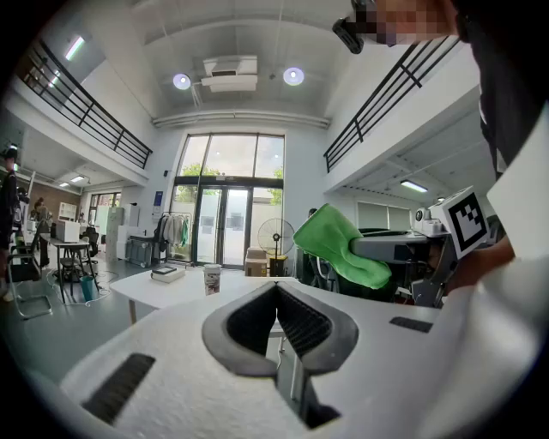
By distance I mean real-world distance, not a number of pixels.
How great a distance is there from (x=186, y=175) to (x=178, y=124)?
1.955 metres

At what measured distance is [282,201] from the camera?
366.1 centimetres

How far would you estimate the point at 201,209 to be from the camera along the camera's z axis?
352.9cm

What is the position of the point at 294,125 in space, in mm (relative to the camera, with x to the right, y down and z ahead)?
(698, -3193, 3865)

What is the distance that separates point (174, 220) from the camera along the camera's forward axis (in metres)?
2.900

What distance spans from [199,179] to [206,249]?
2.105 meters

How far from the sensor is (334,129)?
329.6 centimetres

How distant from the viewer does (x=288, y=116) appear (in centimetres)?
347.8

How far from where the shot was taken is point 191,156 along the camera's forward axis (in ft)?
12.069

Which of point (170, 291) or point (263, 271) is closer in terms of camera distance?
point (170, 291)

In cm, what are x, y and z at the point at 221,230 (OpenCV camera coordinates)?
(-149.7, 34.3, 352.4)

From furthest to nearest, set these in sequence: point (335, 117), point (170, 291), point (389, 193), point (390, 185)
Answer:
point (389, 193) > point (335, 117) > point (390, 185) > point (170, 291)

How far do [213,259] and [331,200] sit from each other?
151.79 inches

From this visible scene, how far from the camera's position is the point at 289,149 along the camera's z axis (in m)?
3.737

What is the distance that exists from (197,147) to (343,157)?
456.9 cm

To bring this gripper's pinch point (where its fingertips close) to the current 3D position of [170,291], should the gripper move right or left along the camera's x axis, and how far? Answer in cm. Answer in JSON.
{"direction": "left", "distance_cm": 58.9}

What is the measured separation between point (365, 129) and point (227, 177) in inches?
146.55

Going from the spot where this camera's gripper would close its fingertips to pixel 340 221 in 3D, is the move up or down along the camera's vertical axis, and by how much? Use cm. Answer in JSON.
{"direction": "up", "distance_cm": 4.8}

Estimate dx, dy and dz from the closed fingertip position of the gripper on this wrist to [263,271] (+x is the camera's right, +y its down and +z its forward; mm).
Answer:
(-236, 1097, 2557)

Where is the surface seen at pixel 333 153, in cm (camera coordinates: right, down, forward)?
(174.5, -193.7, 340.5)

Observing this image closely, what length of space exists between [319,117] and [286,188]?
271.7 cm

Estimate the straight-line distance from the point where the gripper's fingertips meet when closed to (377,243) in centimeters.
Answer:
13.1

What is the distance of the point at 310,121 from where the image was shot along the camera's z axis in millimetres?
3632

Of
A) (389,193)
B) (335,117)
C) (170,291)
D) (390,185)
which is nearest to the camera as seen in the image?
(170,291)

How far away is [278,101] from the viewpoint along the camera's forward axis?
3.618m

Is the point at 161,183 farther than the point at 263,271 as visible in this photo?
Yes

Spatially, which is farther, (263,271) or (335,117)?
(335,117)
